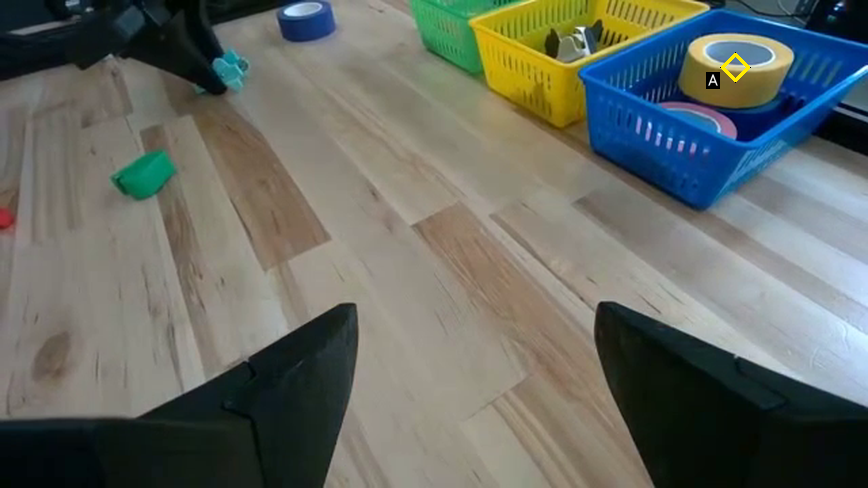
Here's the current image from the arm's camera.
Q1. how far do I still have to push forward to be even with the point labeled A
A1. 19.9 cm.

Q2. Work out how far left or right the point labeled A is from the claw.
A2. Right 17.3 cm.

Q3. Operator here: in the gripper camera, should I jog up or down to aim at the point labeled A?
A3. Up.

